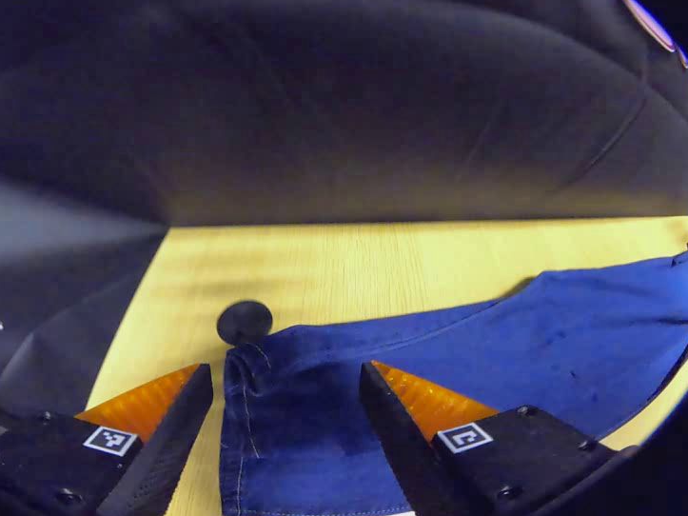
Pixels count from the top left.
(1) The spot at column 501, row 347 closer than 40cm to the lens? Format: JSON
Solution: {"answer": true}
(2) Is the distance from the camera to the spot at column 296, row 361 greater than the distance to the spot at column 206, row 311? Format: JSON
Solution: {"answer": false}
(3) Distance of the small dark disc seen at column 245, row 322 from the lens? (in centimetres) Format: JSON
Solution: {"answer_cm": 26.0}
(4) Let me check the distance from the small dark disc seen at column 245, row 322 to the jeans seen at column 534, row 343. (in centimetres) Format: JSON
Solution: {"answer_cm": 27.6}
